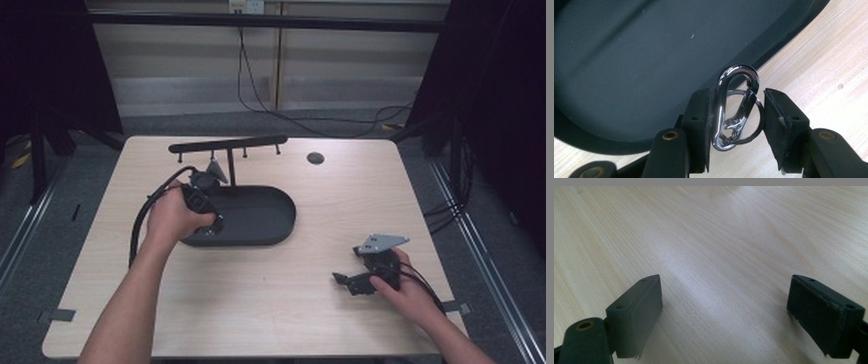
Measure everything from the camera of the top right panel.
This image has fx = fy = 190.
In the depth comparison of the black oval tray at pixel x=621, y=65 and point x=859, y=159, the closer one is point x=859, y=159.
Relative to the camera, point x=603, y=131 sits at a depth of 18.0 centimetres.
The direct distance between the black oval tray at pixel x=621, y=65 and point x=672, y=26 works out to 5.8 centimetres.
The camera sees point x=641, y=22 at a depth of 17.6 centimetres.
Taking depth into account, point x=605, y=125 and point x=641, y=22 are 9.9 centimetres apart.
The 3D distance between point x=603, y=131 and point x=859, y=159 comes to 19.0 centimetres.
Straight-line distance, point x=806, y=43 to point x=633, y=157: 20.2 centimetres.
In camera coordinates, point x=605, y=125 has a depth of 17.9 centimetres.
